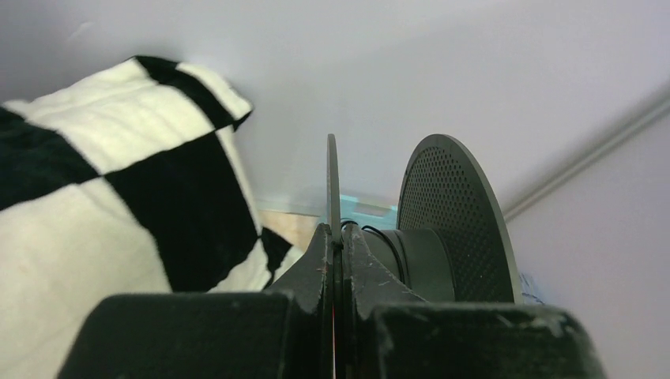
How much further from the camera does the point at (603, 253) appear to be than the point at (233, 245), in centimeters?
33 centimeters
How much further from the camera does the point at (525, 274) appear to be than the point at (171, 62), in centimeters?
46 centimeters
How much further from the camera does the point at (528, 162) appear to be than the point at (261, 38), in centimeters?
34 centimeters
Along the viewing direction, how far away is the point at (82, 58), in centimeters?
41 centimeters
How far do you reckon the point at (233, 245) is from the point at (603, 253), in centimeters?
78 centimeters
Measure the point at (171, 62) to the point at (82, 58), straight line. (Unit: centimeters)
10 centimeters
